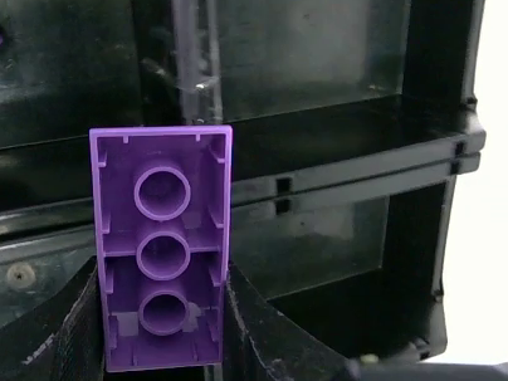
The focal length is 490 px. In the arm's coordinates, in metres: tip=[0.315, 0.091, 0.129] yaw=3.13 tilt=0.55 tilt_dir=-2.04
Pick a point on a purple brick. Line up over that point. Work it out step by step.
Purple brick: pixel (162, 262)
Spot straight below the gripper: (167, 266)
Gap right in the picture: about -0.003 m
Gap up in the picture: about 0.006 m
Picture right, in the arm's axes = (cos(yaw), sin(yaw)) = (cos(3.13), sin(3.13)) = (-1.000, 0.012)
Picture up, in the arm's axes = (-sin(yaw), cos(yaw)) = (-0.012, -1.000)
Move = gap right * picture right + gap up * picture up = -0.003 * (-1.000, 0.012) + 0.006 * (-0.012, -1.000) = (0.003, -0.006) m
Target = tip + move = (0.315, 0.091) + (0.003, -0.006) = (0.318, 0.085) m
Distance to move = sqrt(0.003^2 + (-0.006)^2) = 0.007 m
Lined up already (within 0.02 m)? 0.007 < 0.02, so yes
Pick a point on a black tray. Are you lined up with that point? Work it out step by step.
Black tray: pixel (340, 155)
Spot straight below the gripper: (167, 266)
Gap right in the picture: about 0.087 m
Gap up in the picture: about 0.014 m
Picture right, in the arm's axes = (cos(yaw), sin(yaw)) = (cos(3.13), sin(3.13)) = (-1.000, 0.012)
Picture up, in the arm's axes = (-sin(yaw), cos(yaw)) = (-0.012, -1.000)
Move = gap right * picture right + gap up * picture up = 0.087 * (-1.000, 0.012) + 0.014 * (-0.012, -1.000) = (-0.087, -0.013) m
Target = tip + move = (0.315, 0.091) + (-0.087, -0.013) = (0.228, 0.078) m
Distance to move = sqrt((-0.087)^2 + (-0.013)^2) = 0.088 m
Lined up (within 0.02 m)? 0.088 >= 0.02, so no
